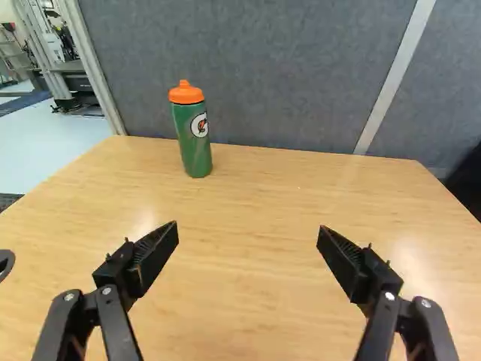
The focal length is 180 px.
[request] Actual length of the bottle, please.
A: 4.7 inches B: 31.9 inches C: 16.8 inches D: 8.8 inches
[reply] D: 8.8 inches
[request] For my lab report, what is the width of the bottle?
A: 1.9 inches B: 6.5 inches C: 2.9 inches D: 4.3 inches
[reply] C: 2.9 inches
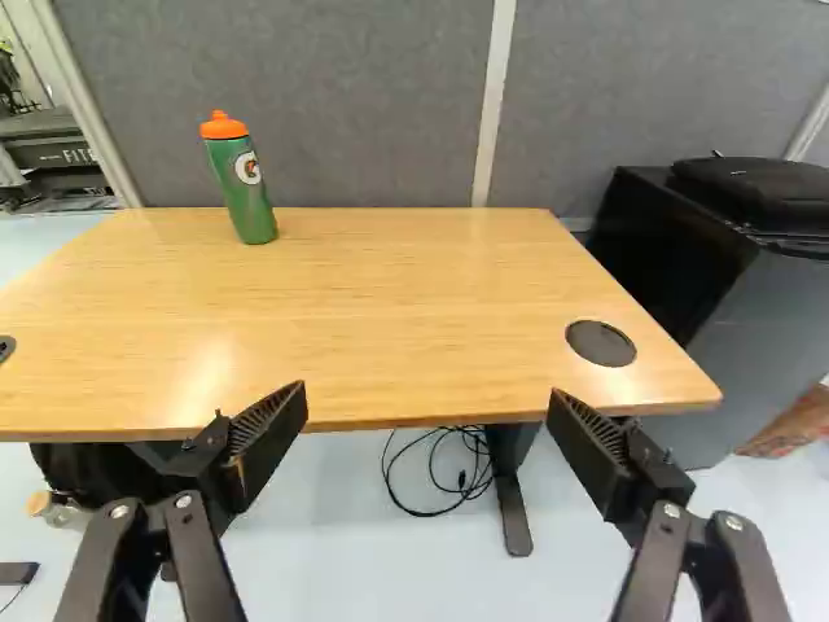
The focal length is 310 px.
[request] For my lab report, what is the width of the green bottle?
A: 2.8 inches B: 4.4 inches
[reply] A: 2.8 inches
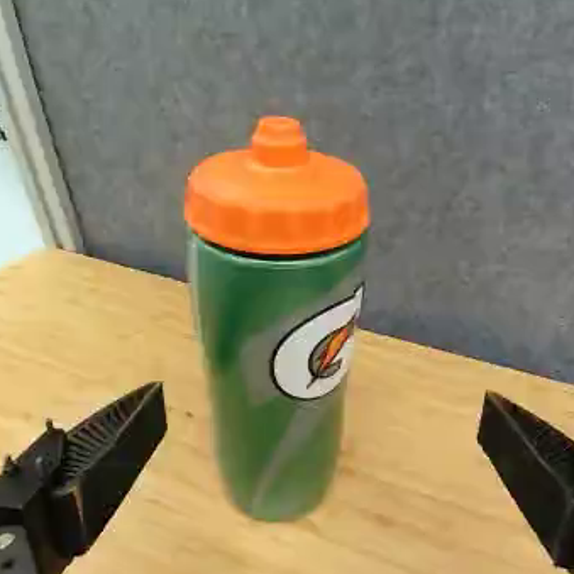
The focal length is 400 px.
[request] For my lab report, what is the width of the orange lid?
A: 1.8 inches B: 2.5 inches
[reply] B: 2.5 inches
